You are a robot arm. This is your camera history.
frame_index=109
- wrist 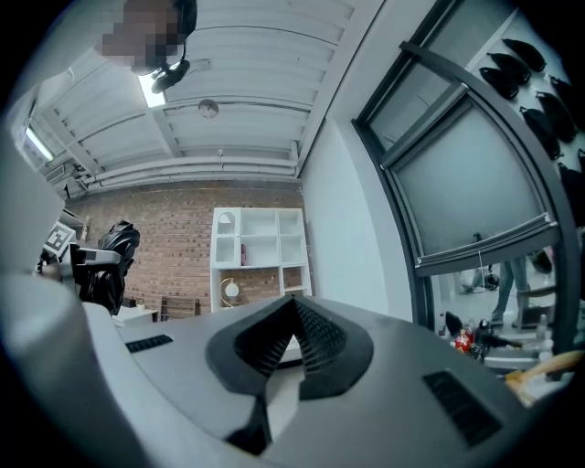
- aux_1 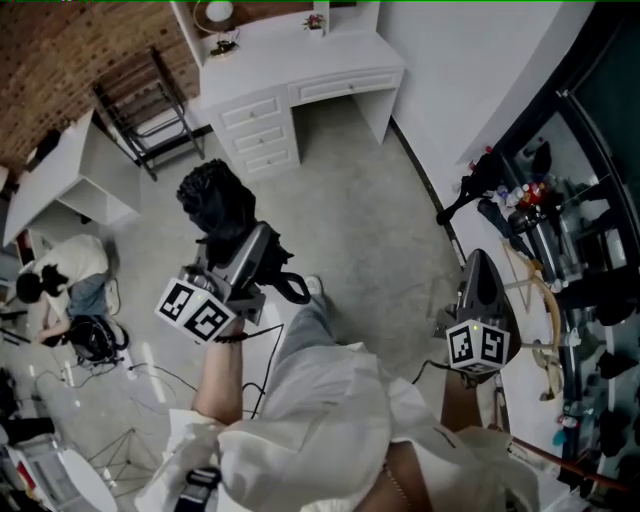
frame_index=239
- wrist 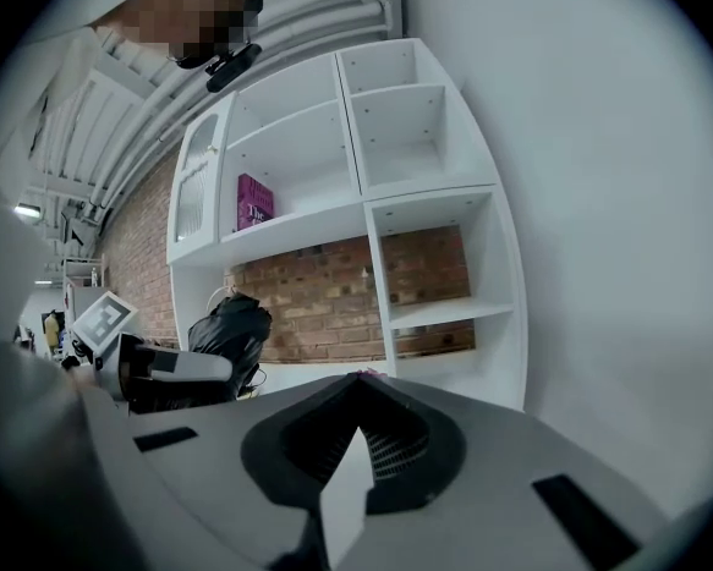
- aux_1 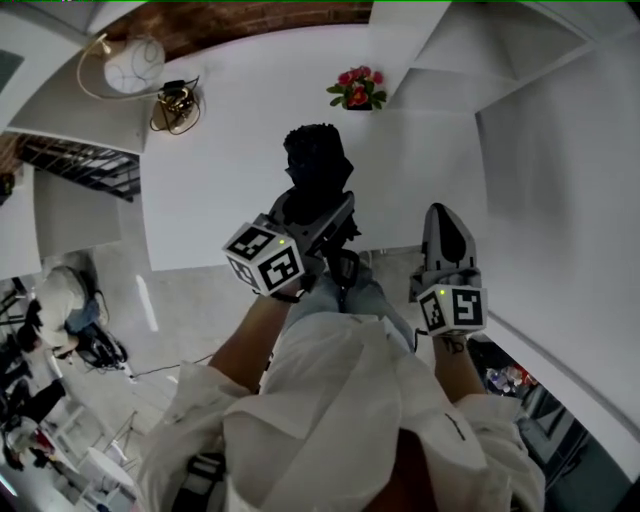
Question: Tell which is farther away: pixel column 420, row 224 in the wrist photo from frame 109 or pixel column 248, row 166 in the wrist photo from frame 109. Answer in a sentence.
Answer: For pixel column 420, row 224 in the wrist photo from frame 109 versus pixel column 248, row 166 in the wrist photo from frame 109, the deeper object is pixel column 248, row 166 in the wrist photo from frame 109.

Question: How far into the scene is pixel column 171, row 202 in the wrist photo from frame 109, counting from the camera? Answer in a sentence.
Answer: Pixel column 171, row 202 in the wrist photo from frame 109 appears at a camera distance of 1.59 m.

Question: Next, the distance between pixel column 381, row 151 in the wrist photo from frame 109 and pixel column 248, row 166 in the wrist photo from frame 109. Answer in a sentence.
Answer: As the crow flies, pixel column 381, row 151 in the wrist photo from frame 109 to pixel column 248, row 166 in the wrist photo from frame 109 is 1.62 m.

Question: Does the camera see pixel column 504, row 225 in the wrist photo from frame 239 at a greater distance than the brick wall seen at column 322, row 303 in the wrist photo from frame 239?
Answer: no

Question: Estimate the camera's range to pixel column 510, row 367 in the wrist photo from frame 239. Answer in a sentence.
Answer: The image puts pixel column 510, row 367 in the wrist photo from frame 239 at a depth of 0.32 m.

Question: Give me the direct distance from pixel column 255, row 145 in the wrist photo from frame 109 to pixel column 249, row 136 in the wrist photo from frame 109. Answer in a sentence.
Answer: As the crow flies, pixel column 255, row 145 in the wrist photo from frame 109 to pixel column 249, row 136 in the wrist photo from frame 109 is 0.18 m.

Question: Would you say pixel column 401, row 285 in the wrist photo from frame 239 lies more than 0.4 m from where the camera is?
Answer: yes

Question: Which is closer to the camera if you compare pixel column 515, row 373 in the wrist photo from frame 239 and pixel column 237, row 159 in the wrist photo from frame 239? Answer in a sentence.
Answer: Between pixel column 515, row 373 in the wrist photo from frame 239 and pixel column 237, row 159 in the wrist photo from frame 239, the one that comes first in depth is pixel column 515, row 373 in the wrist photo from frame 239.

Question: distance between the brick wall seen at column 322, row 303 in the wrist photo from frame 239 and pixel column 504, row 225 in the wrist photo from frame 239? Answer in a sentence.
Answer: Measured in 3D, the distance from the brick wall seen at column 322, row 303 in the wrist photo from frame 239 to pixel column 504, row 225 in the wrist photo from frame 239 is 0.64 m.

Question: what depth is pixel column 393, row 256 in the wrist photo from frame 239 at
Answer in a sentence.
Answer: The camera's distance to pixel column 393, row 256 in the wrist photo from frame 239 comes out to 0.67 m.

